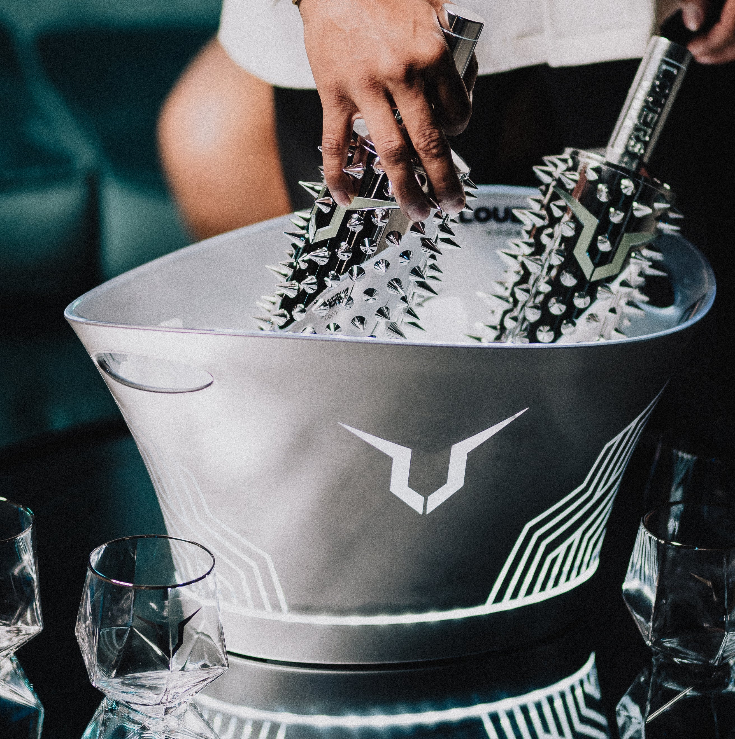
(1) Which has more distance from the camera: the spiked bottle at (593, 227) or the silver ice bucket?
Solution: I think the spiked bottle.
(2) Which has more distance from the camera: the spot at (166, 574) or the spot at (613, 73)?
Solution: I think the spot at (613, 73).
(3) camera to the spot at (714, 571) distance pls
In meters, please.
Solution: Somewhere near 0.717 metres.
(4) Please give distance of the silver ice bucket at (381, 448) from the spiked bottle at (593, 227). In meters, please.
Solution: Roughly 0.251 metres.
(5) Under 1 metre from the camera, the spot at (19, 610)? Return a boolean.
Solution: true
